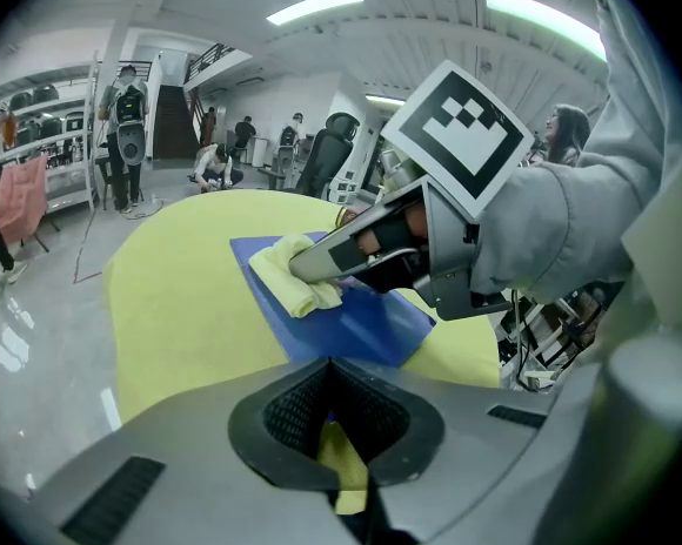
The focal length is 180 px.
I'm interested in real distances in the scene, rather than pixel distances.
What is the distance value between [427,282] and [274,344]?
0.12 metres

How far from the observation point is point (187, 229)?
7.19 inches

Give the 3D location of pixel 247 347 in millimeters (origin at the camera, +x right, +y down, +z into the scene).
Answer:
(-63, 51, 106)

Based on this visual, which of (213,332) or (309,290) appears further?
(309,290)

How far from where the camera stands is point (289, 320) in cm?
14.1

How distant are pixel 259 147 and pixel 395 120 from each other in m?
5.07

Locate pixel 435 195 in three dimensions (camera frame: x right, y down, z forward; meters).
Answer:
(0.060, -0.048, 0.101)

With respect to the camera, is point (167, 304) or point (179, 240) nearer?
point (167, 304)

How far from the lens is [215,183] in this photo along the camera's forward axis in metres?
1.92

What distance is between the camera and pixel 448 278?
0.414 feet

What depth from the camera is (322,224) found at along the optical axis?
1.151 feet

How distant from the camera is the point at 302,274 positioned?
151mm

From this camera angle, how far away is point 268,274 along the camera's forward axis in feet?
0.50

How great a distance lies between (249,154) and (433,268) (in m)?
5.36

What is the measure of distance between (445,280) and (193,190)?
11.342ft

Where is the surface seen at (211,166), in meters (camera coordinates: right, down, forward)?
(-1.752, -1.467, 1.848)

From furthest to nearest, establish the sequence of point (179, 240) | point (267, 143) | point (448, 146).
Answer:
point (267, 143) → point (179, 240) → point (448, 146)

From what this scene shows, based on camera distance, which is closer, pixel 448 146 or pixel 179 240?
pixel 448 146

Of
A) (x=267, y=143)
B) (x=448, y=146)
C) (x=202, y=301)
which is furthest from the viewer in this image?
(x=267, y=143)

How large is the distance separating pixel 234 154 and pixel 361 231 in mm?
5457

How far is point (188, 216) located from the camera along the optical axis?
0.21 meters

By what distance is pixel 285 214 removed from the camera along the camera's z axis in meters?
0.34

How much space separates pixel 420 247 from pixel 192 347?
0.572 feet
